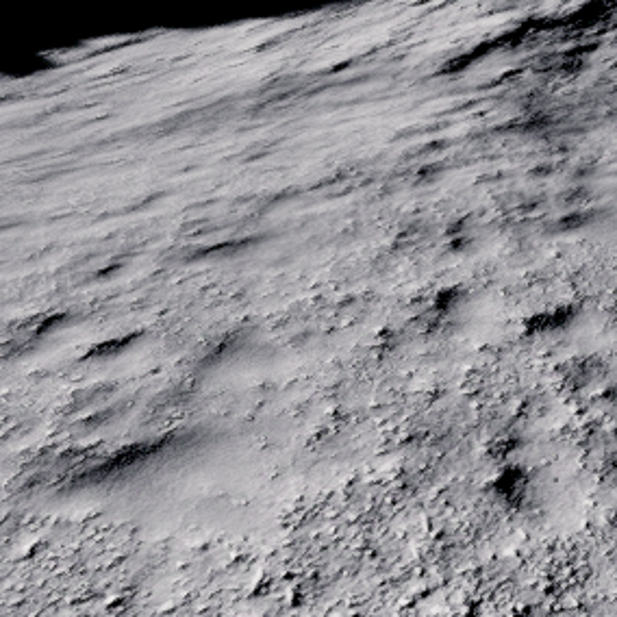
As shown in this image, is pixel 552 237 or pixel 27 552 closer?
pixel 27 552

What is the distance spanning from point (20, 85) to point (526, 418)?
67.1ft

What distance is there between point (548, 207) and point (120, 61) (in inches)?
660

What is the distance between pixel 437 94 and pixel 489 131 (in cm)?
302

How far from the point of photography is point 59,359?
6.72 meters

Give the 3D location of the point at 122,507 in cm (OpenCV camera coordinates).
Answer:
(-129, 139, 465)

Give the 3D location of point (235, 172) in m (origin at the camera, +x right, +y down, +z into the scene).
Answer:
(-1.17, -2.07, 11.80)

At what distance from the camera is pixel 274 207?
32.7 feet

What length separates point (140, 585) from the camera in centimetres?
397

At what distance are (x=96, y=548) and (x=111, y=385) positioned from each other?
6.85 feet

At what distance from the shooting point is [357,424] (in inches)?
206

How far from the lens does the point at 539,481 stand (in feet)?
14.6

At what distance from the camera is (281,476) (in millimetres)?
4772

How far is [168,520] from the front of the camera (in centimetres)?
448

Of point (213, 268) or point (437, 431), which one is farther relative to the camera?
point (213, 268)

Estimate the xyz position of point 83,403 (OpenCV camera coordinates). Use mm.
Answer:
(-1947, 842, 5962)

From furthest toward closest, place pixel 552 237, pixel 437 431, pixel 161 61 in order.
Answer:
pixel 161 61 > pixel 552 237 > pixel 437 431

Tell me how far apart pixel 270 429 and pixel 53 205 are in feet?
24.9

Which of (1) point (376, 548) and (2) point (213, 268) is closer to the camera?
(1) point (376, 548)

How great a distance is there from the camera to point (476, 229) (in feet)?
27.8

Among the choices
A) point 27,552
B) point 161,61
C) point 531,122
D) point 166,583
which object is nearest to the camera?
point 166,583

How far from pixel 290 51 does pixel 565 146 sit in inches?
422

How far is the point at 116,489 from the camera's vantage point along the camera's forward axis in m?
4.83
